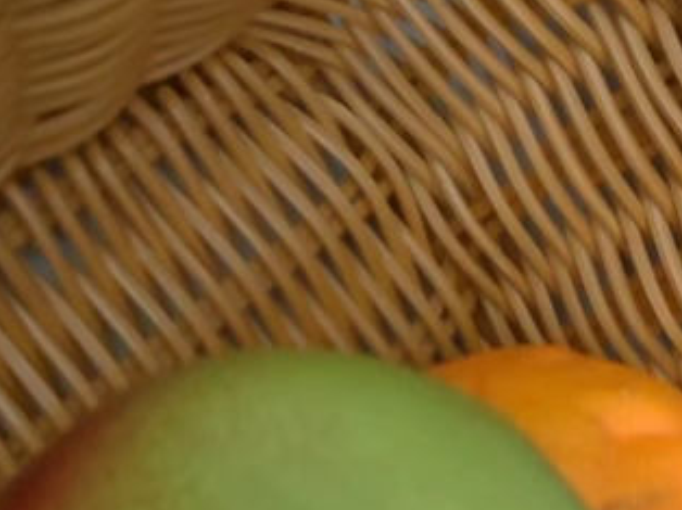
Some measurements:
Please report the distance between the lens and the point at 148,263. Answer in cm.

19 centimeters

How far is the point at 302,170 from where the picture was taken (cm)?

20 centimeters

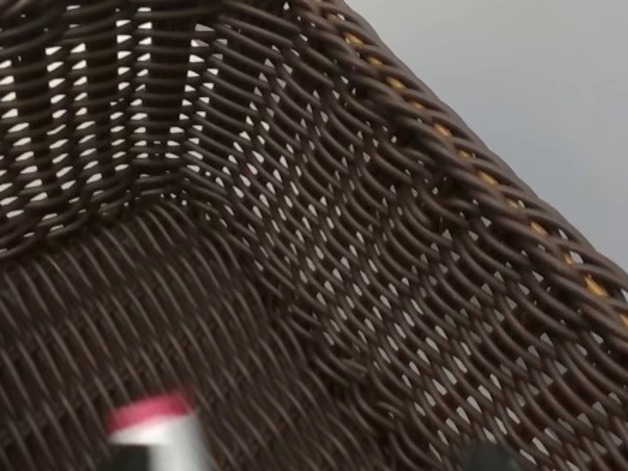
Please report the distance between the lens and the point at 151,51. Answer in cm.

26 centimeters

How far is the point at 401,278 from where the picture was taken (cm)?

26 centimeters

